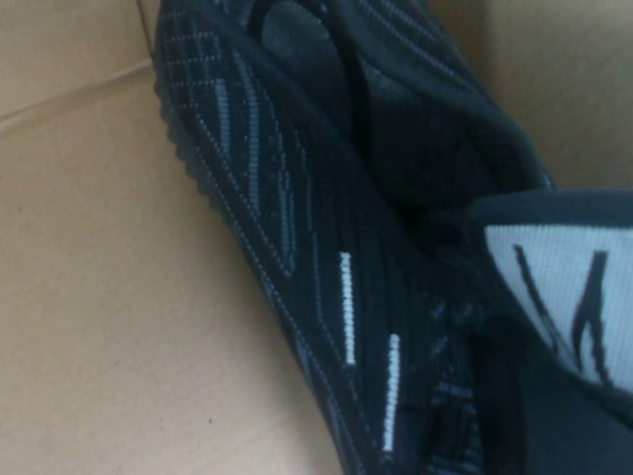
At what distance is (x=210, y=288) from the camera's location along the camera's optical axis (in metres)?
0.226

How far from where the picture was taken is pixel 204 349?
221 millimetres

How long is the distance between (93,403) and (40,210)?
73mm

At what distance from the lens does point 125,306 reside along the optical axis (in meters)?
0.220

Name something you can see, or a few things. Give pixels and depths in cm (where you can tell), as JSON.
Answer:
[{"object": "box floor", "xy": [100, 298], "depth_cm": 21.9}, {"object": "shoe", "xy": [258, 178]}]

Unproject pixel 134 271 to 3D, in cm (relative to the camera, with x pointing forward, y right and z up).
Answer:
(22.3, -6.5, -1.0)

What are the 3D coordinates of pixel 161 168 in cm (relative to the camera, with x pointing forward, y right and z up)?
(23.1, -5.7, 2.9)

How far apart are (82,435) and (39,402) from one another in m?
0.019

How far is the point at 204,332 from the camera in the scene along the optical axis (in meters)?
0.222

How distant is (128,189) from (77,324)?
53 mm

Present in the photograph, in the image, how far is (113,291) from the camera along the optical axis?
0.724ft

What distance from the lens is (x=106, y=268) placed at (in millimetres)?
222

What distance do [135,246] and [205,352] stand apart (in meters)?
0.048

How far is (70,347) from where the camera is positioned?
21.4 cm

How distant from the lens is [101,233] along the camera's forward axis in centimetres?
22.4
